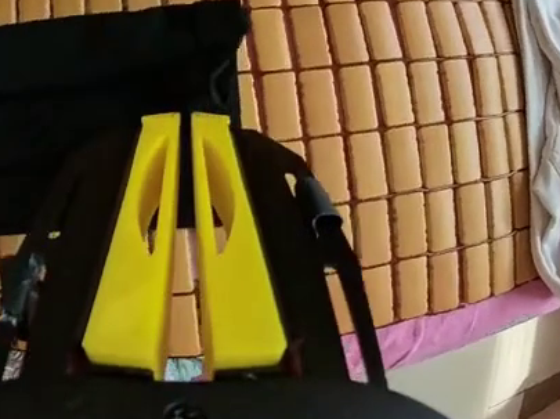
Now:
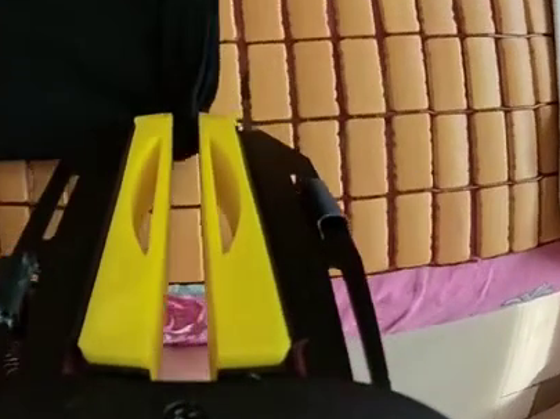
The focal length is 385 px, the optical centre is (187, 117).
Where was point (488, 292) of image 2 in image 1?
[475, 328]
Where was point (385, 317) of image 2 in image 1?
[389, 354]
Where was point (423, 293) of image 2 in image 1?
[422, 337]
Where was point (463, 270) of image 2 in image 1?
[453, 315]
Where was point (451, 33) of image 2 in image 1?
[440, 121]
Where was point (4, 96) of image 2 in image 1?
[43, 195]
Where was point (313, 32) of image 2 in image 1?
[325, 129]
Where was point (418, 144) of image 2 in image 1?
[414, 217]
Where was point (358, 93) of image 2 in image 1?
[365, 180]
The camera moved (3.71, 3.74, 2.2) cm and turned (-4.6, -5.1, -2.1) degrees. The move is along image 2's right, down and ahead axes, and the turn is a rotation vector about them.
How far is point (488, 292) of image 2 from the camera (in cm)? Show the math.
Match in image 1: (475, 328)
Lens distortion: too large to triangulate
Depth ≈ 18.0 cm
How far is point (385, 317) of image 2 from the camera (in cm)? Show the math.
Match in image 1: (389, 354)
Lens distortion: too large to triangulate
Depth ≈ 19.2 cm
